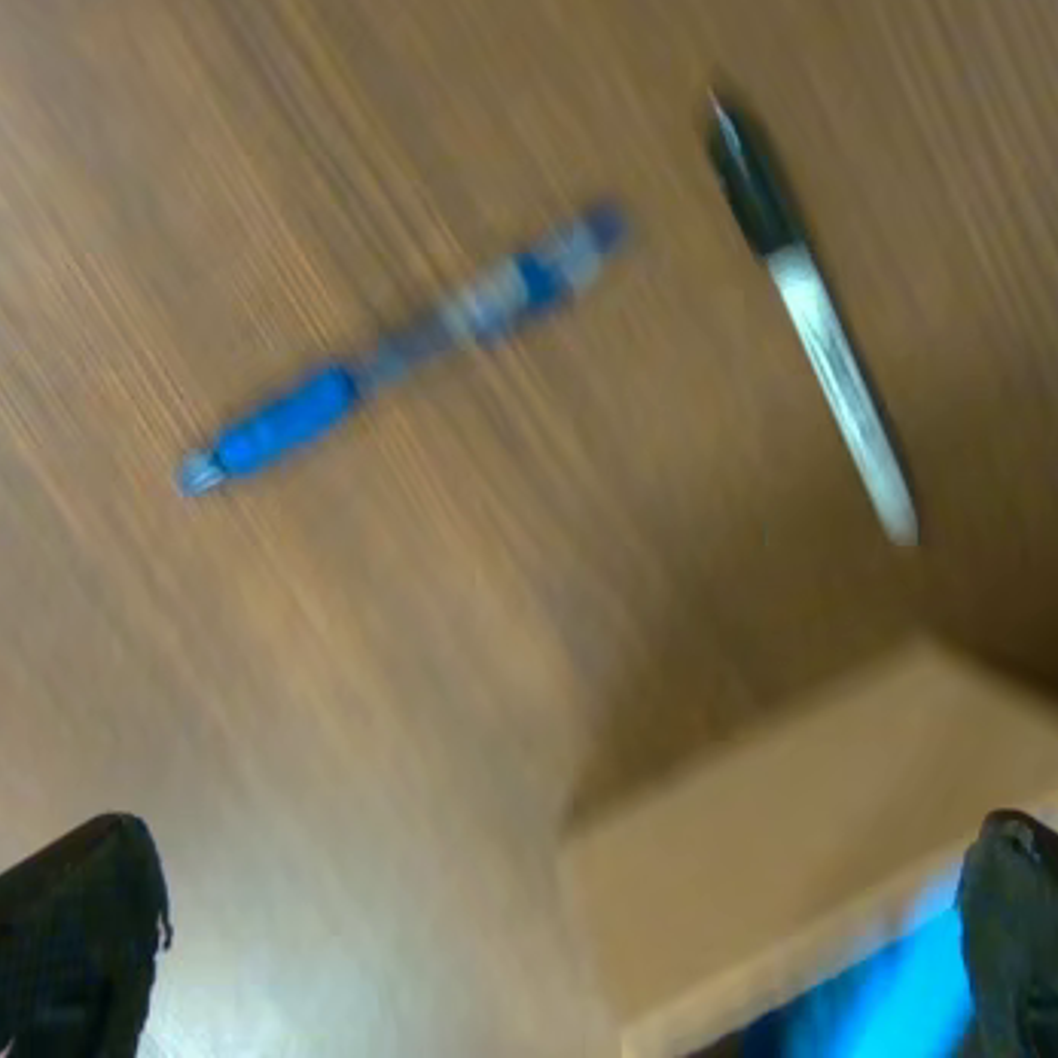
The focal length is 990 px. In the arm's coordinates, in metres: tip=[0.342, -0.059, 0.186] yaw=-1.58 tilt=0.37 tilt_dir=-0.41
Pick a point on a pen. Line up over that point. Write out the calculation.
Pen: at (529, 285)
Going straight down, the gripper lands at: (471, 544)
Gap right in the image ~ 0.015 m
Gap up in the image ~ 0.076 m
Image right, in the arm's axes = (cos(yaw), sin(yaw)) = (cos(-1.58), sin(-1.58)) = (-0.009, -1.000)
Image up, in the arm's axes = (-sin(yaw), cos(yaw)) = (1.000, -0.009)
Move = gap right * image right + gap up * image up = 0.015 * (-0.009, -1.000) + 0.076 * (1.000, -0.009) = (0.076, -0.016) m
Target = tip + move = (0.342, -0.059) + (0.076, -0.016) = (0.418, -0.075) m
Distance to move = sqrt(0.076**2 + (-0.016)**2) = 0.078 m
Lined up already (within 0.02 m)? 0.078 >= 0.02, so no
